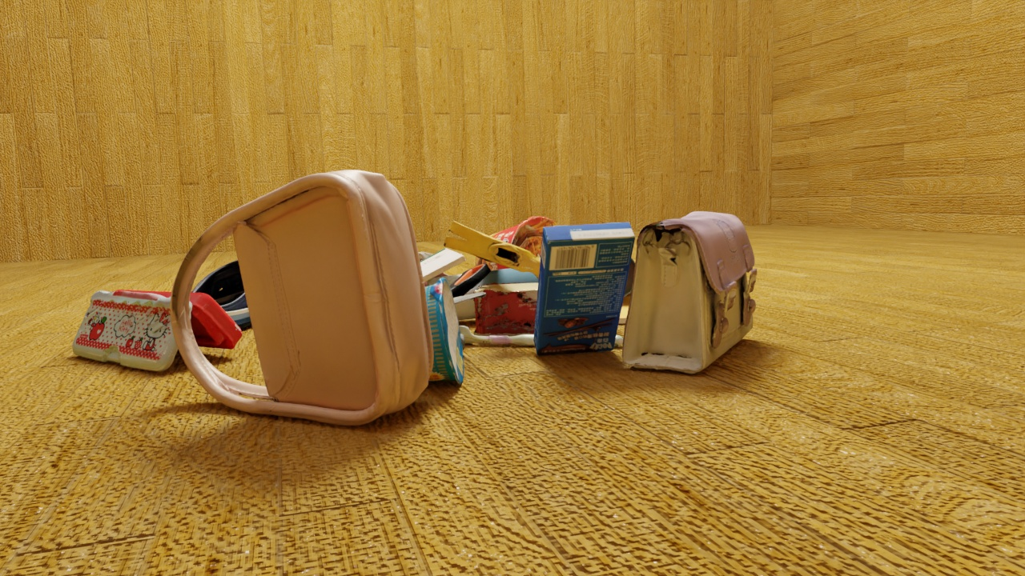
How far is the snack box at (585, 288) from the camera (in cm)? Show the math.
Edge pixels: (591, 223), (581, 351)
True span ≈ 12.8 cm
Span in the image = √((591 − 581)² + (351 − 223)²) = 128 px
Focal length ≈ 730 px
Depth = focal length × true span / span in the image = 730 × 12.8 / 128 = 73.0 cm
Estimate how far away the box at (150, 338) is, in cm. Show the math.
Edge pixels: (79, 327), (241, 334)
True span ≈ 18.2 cm
Span in the image = √((241 − 79)² + (334 − 327)²) = 162 px
Depth = focal length × true span / span in the image = 730 × 18.2 / 162 = 82.0 cm
